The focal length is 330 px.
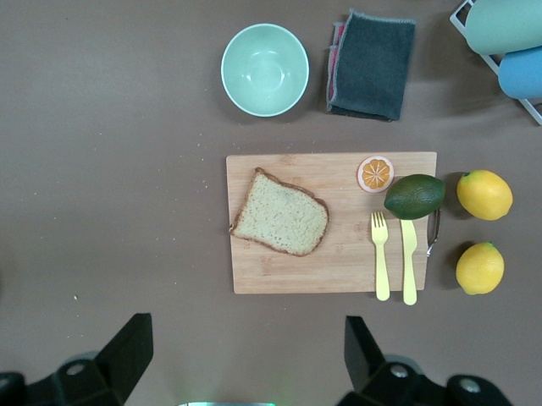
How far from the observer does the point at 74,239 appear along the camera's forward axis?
56.7 centimetres

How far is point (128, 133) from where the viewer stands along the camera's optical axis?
0.523m

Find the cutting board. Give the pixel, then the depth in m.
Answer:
(339,271), 0.561 m

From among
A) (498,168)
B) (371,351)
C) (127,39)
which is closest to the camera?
(371,351)

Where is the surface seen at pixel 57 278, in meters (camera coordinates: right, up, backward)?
(-0.389, -0.134, -0.585)

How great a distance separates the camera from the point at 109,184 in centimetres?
54.3

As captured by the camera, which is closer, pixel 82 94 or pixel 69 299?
pixel 82 94

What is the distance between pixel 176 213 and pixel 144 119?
16.0 centimetres

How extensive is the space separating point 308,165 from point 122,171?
30.5 centimetres

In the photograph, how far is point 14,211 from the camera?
557mm

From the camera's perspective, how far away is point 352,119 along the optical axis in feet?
1.680

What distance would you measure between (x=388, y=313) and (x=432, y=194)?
248 mm

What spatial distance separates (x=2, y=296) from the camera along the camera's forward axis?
595 millimetres

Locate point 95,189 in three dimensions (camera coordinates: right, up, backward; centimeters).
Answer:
(-29.8, 2.4, -54.6)

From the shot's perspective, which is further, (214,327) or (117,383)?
(214,327)

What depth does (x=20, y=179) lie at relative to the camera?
0.544m

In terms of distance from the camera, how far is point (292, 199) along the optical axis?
20.31 inches

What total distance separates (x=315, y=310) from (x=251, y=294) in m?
0.118
